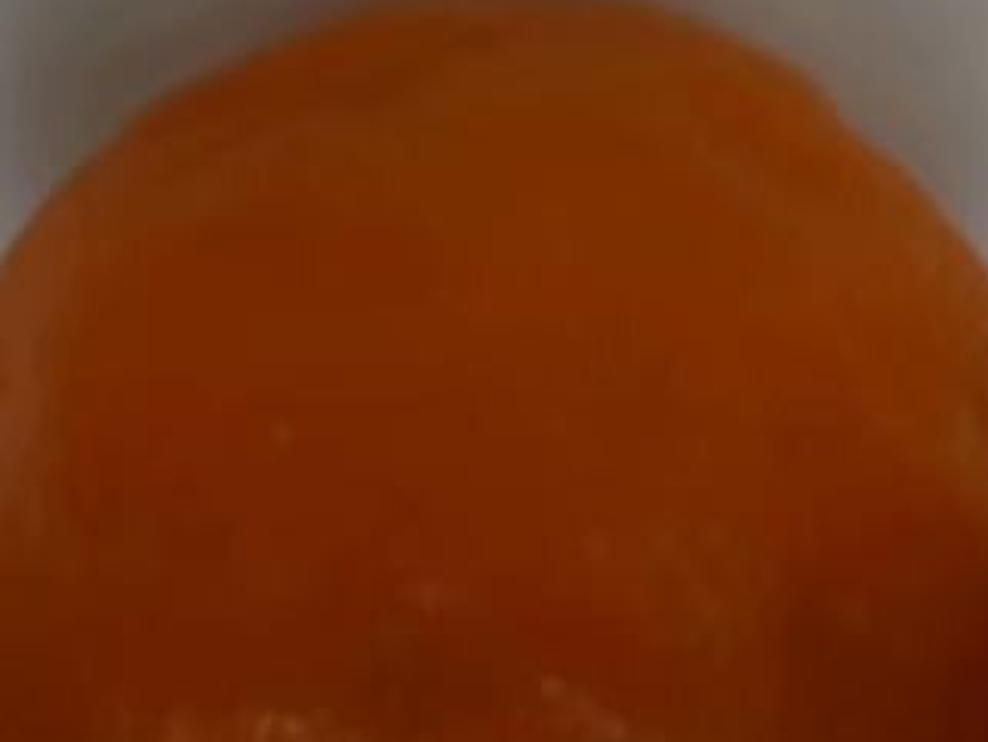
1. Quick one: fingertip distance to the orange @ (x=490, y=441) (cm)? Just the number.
4.2
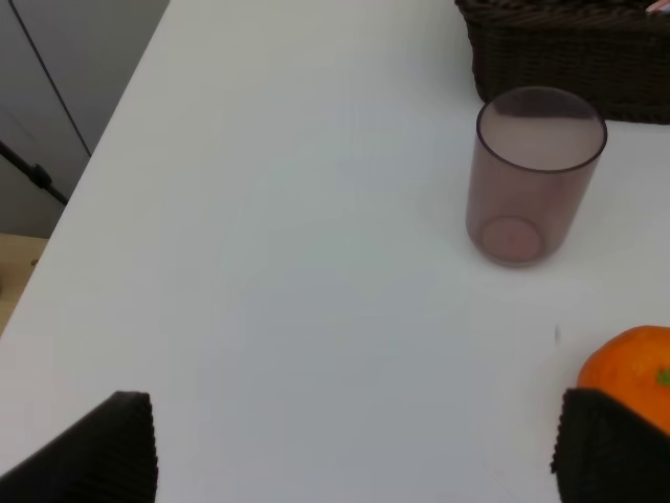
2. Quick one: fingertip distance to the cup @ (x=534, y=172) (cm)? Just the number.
24.7
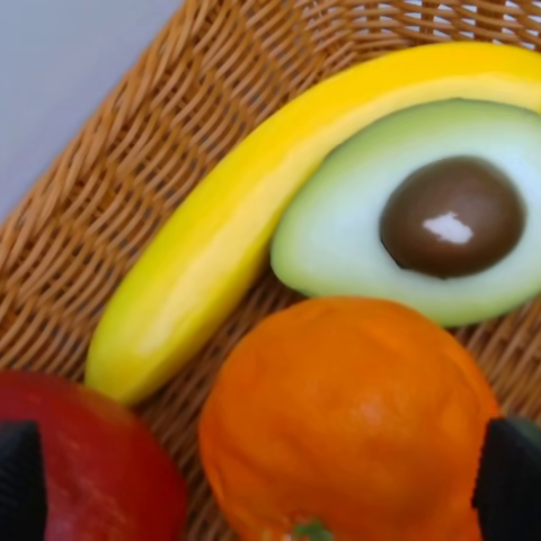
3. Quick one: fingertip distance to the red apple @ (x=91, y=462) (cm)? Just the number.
4.5
